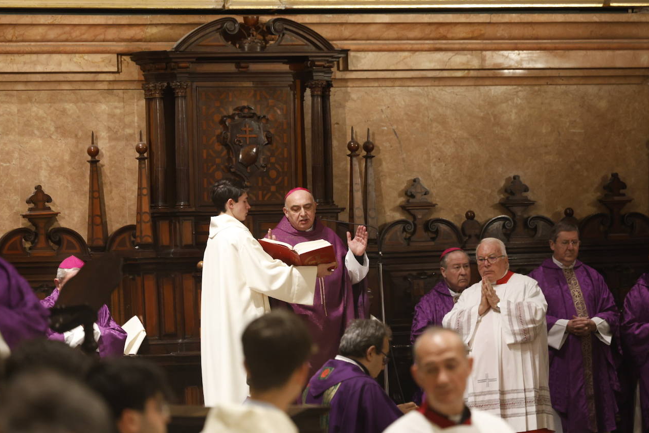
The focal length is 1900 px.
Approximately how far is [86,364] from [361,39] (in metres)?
11.2

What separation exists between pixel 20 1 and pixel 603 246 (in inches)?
220

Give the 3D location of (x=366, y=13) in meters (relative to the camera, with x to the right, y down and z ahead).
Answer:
(0.39, -1.87, 17.47)

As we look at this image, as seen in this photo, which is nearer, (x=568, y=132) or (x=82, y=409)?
(x=82, y=409)

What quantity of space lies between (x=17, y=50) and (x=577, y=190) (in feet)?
17.6

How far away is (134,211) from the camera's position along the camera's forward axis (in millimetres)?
16738

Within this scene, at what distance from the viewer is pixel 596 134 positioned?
17903 mm

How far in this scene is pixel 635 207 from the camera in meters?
17.9

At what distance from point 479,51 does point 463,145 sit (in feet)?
2.88

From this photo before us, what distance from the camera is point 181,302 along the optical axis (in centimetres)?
1568

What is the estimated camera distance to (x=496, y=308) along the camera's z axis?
12.8m

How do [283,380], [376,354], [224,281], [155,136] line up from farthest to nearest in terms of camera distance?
1. [155,136]
2. [224,281]
3. [376,354]
4. [283,380]

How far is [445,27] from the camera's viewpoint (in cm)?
1750

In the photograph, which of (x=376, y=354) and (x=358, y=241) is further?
(x=358, y=241)

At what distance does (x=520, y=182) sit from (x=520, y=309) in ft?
15.7

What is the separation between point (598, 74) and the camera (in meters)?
17.9

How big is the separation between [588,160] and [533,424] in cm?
570

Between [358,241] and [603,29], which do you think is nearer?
[358,241]

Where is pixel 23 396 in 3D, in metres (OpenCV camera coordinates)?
(-0.56, 0.34, 3.56)

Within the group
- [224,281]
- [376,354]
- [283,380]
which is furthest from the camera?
[224,281]

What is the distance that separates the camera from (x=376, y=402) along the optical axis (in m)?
9.22

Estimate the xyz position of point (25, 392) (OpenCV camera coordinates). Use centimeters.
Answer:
(-56, 33, 358)

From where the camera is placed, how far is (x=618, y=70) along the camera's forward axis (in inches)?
707
